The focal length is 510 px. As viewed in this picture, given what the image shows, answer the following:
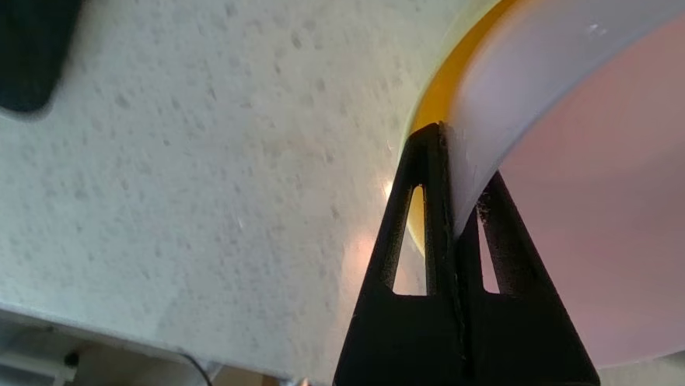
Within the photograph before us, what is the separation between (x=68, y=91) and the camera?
160mm

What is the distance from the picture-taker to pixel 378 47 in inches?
6.03

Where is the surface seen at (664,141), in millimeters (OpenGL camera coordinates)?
(98, 16, -144)

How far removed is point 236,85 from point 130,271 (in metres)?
0.096

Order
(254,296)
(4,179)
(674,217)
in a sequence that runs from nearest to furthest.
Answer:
1. (674,217)
2. (4,179)
3. (254,296)

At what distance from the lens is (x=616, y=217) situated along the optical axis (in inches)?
6.07

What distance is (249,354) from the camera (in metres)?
0.248

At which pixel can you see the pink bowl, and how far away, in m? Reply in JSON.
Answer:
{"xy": [671, 173], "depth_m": 0.147}

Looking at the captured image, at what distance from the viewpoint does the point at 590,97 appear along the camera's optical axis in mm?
140

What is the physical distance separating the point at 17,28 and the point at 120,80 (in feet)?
0.091

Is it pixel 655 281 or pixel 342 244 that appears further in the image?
pixel 342 244

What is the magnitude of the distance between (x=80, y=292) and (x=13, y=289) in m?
0.024

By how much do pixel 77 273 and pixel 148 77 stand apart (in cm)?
9.5

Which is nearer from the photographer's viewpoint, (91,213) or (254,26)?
(254,26)

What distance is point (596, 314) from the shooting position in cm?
15.1

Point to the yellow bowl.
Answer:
(450, 72)

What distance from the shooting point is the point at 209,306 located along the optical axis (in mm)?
225

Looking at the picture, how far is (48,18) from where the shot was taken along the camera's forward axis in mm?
140

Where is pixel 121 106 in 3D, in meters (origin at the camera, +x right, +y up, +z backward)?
(-0.069, 0.027, -0.164)
